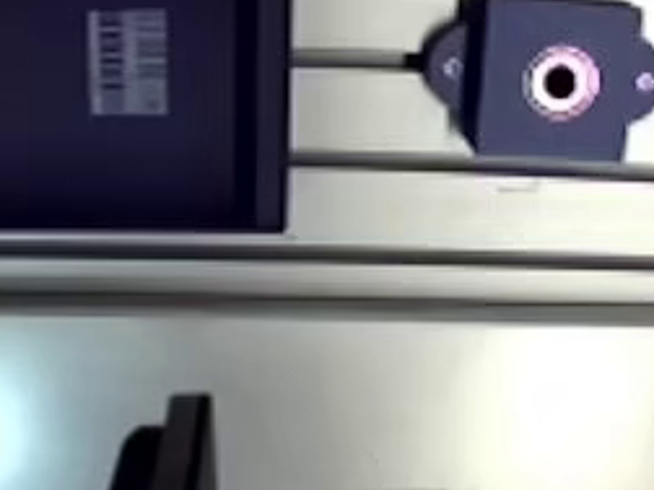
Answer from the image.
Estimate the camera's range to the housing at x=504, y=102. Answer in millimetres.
449 millimetres
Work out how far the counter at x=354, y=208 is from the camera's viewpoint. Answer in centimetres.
49.2 centimetres
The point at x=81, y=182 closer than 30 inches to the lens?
yes
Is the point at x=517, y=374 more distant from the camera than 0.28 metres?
yes
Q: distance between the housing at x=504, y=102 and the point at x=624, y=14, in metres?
0.070 metres
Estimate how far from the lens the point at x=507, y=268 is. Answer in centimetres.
51.2 centimetres
